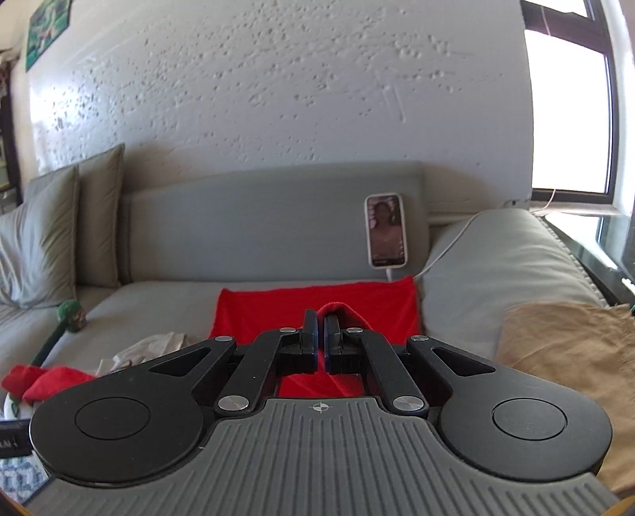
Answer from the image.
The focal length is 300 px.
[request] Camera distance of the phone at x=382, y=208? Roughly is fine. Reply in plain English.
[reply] The phone at x=382, y=208 is at a depth of 64 cm.
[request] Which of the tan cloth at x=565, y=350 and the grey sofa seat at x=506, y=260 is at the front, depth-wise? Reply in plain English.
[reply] Between the tan cloth at x=565, y=350 and the grey sofa seat at x=506, y=260, the lens is nearest to the tan cloth.
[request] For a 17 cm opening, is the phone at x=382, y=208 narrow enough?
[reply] yes
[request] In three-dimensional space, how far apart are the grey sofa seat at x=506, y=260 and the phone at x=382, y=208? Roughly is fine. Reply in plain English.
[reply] The distance from the grey sofa seat at x=506, y=260 to the phone at x=382, y=208 is 29 cm.
